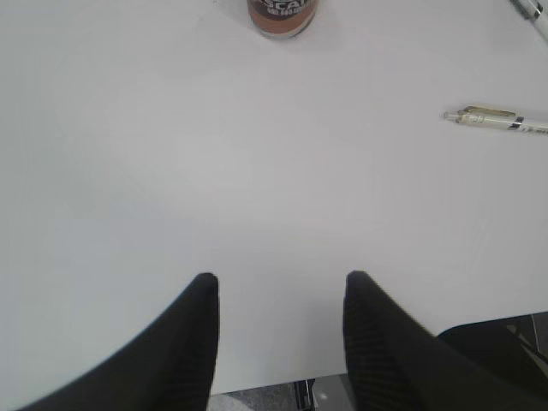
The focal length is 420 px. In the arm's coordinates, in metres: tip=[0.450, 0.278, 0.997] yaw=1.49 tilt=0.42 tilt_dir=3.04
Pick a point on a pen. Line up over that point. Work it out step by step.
Pen: at (473, 116)
Where the gripper would land: (276, 244)
Offset right in the image ≈ 0.162 m
Offset up in the image ≈ 0.107 m
Image right, in the arm's axes = (cos(yaw), sin(yaw)) = (cos(1.49), sin(1.49)) = (0.081, 0.997)
Image up, in the arm's axes = (-sin(yaw), cos(yaw)) = (-0.997, 0.081)
Move = offset right × image right + offset up × image up = 0.162 × (0.081, 0.997) + 0.107 × (-0.997, 0.081) = (-0.094, 0.170) m
New position = tip + move = (0.450, 0.278) + (-0.094, 0.170) = (0.356, 0.448) m
Distance to move = √((-0.094)² + 0.170²) = 0.194 m
Lined up to begin with (within 0.02 m)? 0.194 ≥ 0.02, so no
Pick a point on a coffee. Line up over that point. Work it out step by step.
Coffee: at (280, 19)
Where the gripper would land: (276, 244)
Offset right in the image ≈ 0.002 m
Offset up in the image ≈ 0.175 m
Image right, in the arm's axes = (cos(yaw), sin(yaw)) = (cos(1.49), sin(1.49)) = (0.081, 0.997)
Image up, in the arm's axes = (-sin(yaw), cos(yaw)) = (-0.997, 0.081)
Move = offset right × image right + offset up × image up = 0.002 × (0.081, 0.997) + 0.175 × (-0.997, 0.081) = (-0.174, 0.016) m
New position = tip + move = (0.450, 0.278) + (-0.174, 0.016) = (0.276, 0.294) m
Distance to move = √((-0.174)² + 0.016²) = 0.175 m
Lined up to begin with (within 0.02 m)? 0.175 ≥ 0.02, so no
